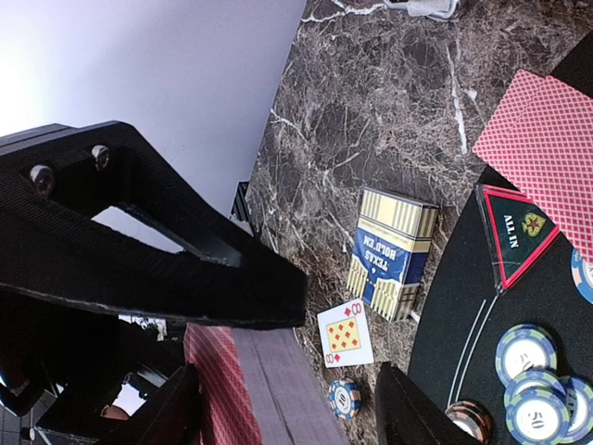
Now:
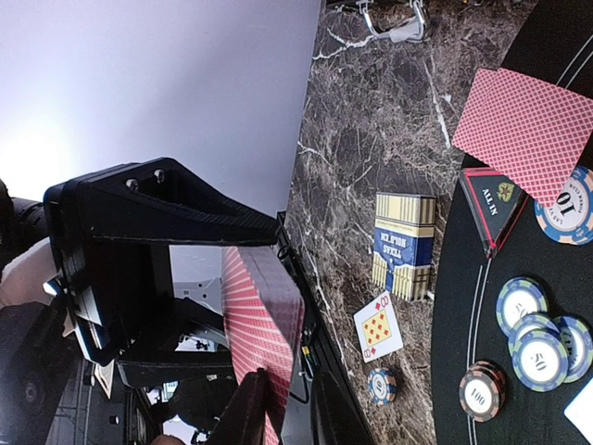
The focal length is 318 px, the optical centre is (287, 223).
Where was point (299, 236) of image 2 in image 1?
[261, 214]
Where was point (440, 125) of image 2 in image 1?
[457, 124]
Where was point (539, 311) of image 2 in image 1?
[547, 368]
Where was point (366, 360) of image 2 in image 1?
[327, 365]
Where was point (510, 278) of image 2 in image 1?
[519, 323]
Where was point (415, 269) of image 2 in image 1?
[403, 287]
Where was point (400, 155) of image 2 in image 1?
[398, 147]
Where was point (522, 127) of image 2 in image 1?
[570, 155]
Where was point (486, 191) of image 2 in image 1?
[509, 218]
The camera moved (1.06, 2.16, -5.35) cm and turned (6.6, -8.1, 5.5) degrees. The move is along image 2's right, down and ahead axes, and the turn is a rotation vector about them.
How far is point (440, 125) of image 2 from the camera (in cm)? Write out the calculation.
Same point in image 1: (457, 124)
Lens distortion: too large to triangulate
Depth ≈ 23.2 cm
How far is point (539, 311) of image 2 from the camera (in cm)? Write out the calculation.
Same point in image 1: (547, 368)
Lens distortion: too large to triangulate
Depth ≈ 14.0 cm
